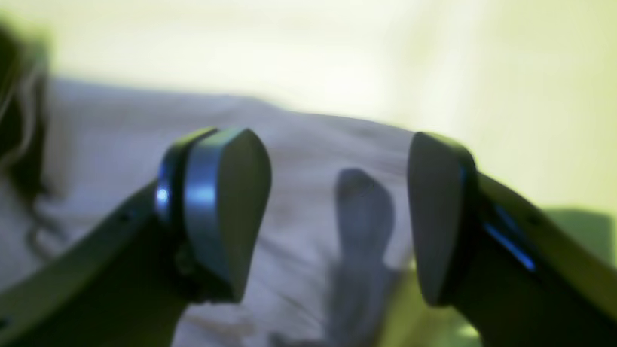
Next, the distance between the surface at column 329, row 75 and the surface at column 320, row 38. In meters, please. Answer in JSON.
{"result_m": 0.019}
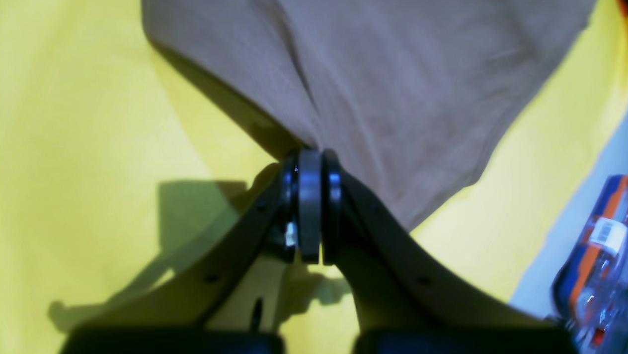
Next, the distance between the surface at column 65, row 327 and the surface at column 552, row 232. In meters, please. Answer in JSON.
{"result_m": 0.424}
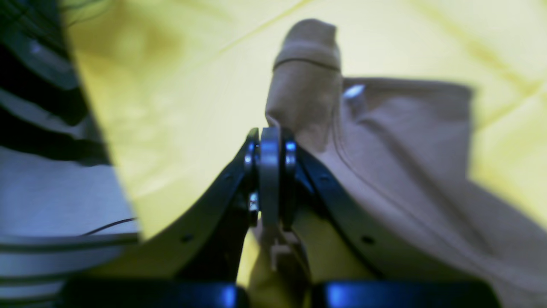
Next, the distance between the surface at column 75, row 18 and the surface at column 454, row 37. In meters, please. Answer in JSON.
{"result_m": 0.485}
